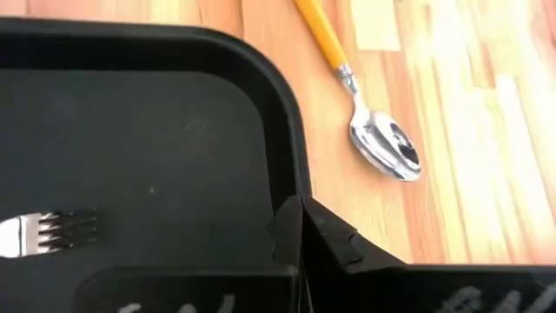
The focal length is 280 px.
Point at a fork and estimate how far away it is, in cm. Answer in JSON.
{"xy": [41, 233], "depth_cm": 15.0}
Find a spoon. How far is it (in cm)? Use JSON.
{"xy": [380, 140], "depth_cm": 19.0}
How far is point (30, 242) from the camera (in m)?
0.148
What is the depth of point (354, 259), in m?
0.062
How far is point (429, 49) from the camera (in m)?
0.246
